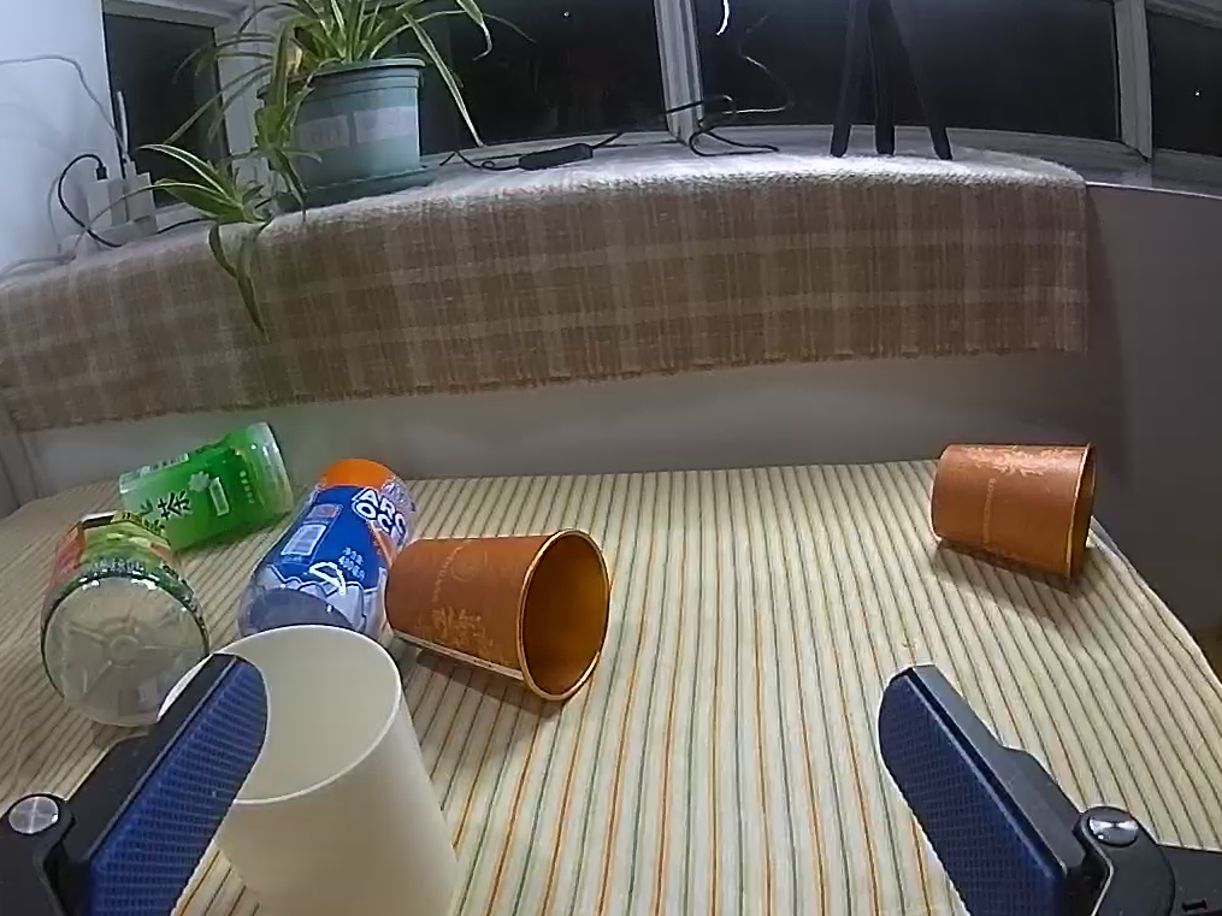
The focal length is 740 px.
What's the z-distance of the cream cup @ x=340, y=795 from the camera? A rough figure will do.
Approx. 165 mm.
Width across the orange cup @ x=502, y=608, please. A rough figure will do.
Approx. 59 mm.
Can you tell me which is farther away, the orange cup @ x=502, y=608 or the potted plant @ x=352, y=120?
The potted plant.
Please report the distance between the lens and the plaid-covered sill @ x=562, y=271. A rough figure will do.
Approx. 475 mm.
